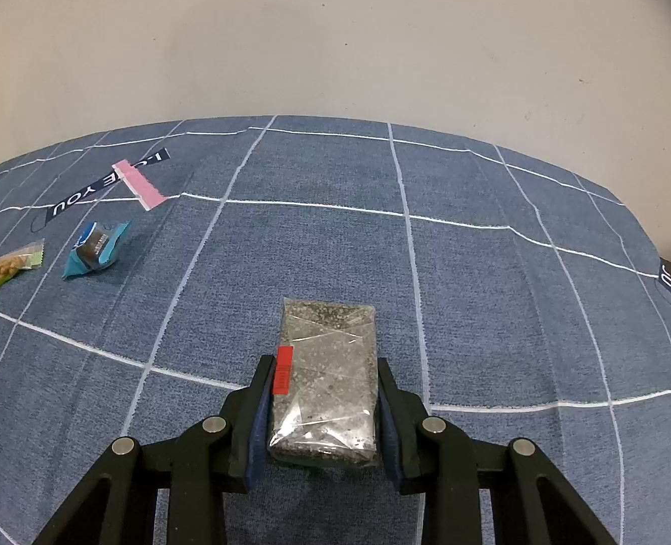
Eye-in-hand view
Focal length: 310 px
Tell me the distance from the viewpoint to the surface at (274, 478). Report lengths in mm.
94
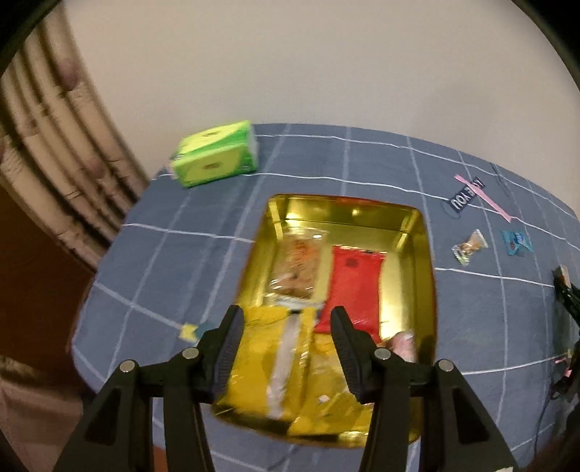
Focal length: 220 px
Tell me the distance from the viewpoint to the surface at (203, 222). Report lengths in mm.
307
